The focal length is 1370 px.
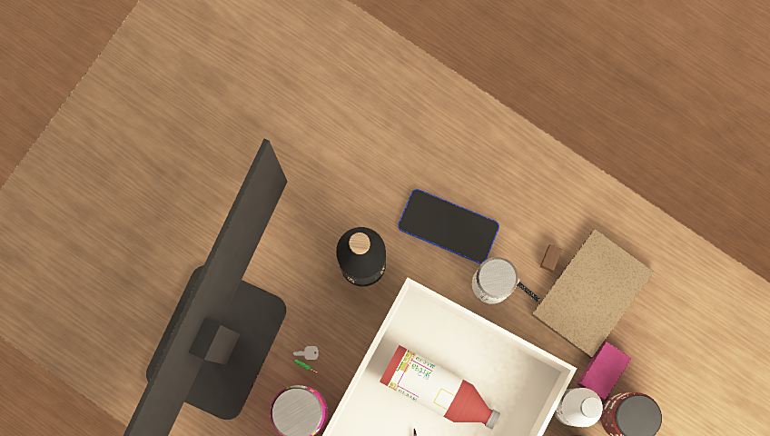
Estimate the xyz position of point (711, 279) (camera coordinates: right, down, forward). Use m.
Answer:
(0.542, 0.102, 2.274)

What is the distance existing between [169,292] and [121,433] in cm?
68.1

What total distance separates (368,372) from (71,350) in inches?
19.36

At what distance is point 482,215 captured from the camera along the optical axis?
2281 millimetres

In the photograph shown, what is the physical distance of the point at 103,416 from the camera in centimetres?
284.6

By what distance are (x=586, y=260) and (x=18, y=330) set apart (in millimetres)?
944

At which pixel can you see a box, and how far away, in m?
[592, 293], 2.244 m

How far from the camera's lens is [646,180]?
291.1 centimetres

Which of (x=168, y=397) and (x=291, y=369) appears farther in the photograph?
(x=291, y=369)

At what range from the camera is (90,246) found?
2.282m

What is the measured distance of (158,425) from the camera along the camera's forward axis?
2015 millimetres

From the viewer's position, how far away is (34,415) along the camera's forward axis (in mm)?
2846

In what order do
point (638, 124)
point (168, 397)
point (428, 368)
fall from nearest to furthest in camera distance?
point (168, 397), point (428, 368), point (638, 124)

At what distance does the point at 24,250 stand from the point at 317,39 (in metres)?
0.606

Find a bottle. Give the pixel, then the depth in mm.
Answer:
(579,408), 2042 mm

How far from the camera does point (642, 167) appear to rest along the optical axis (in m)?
2.915

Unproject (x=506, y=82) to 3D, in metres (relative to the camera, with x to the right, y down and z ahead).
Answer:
(0.260, -0.292, 2.940)

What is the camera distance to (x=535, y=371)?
2250mm

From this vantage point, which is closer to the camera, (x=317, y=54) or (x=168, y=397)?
(x=168, y=397)
